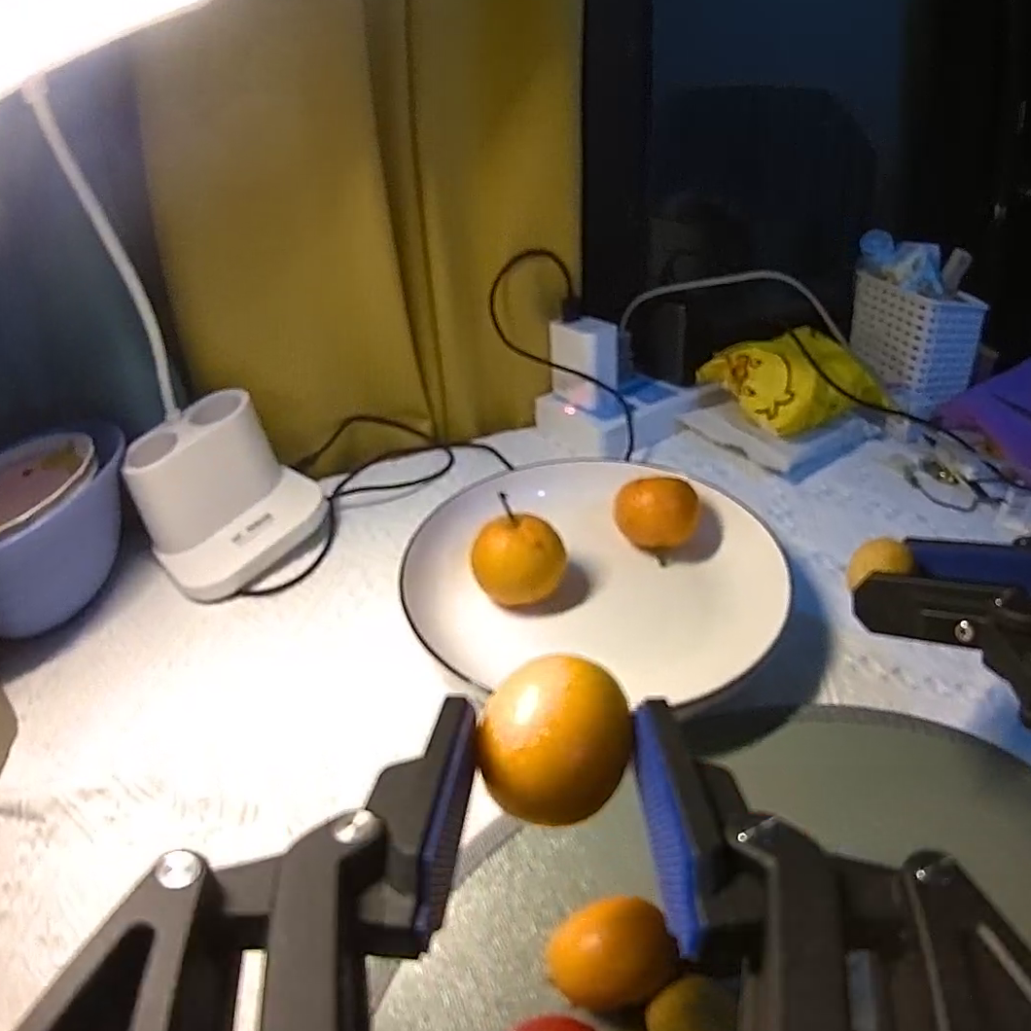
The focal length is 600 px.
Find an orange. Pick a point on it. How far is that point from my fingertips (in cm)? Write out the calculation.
Where the fingertips would meet: at (550, 725), depth: about 13.1 cm
Orange: at (557, 724), depth: about 10.8 cm
Forward = object depth - fingertip depth = 10.8 - 13.1 = -2.3 cm
Right of the fingertips: about 0.1 cm
Down from the fingertips: about -0.6 cm
Straight-line distance = sqrt(forward^2 + right^2 + down^2) = sqrt((-2.3)^2 + 0.1^2 + (-0.6)^2) = 2.4 cm
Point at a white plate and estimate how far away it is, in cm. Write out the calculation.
Position in the image: (682, 627)
Opposite edges: (403, 561), (791, 598)
Apparent size = sqrt((791 - 403)^2 + (598 - 561)^2) = 390 px
Real size: about 17.4 cm
Distance = focal length * real size / apparent size = 600 * 17.4 / 390 = 26.8 cm
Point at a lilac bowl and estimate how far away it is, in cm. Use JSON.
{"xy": [71, 566], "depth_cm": 24.0}
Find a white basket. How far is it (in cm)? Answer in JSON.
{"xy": [914, 342], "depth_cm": 39.5}
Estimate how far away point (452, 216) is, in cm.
31.0
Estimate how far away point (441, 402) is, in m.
0.401
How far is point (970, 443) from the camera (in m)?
0.364
